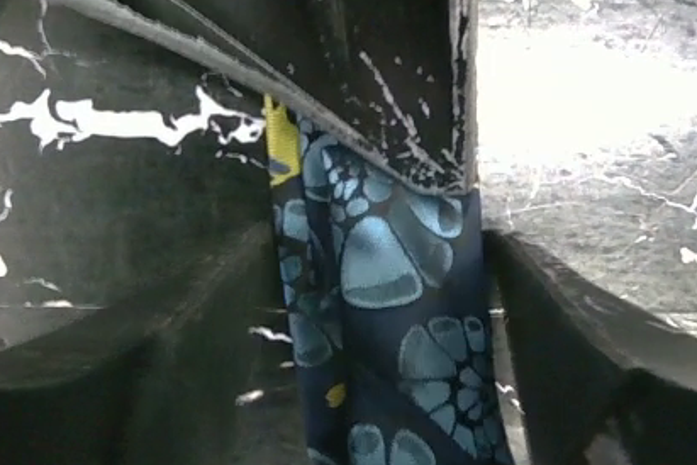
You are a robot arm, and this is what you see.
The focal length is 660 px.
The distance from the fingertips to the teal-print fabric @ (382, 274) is 1.7 cm.
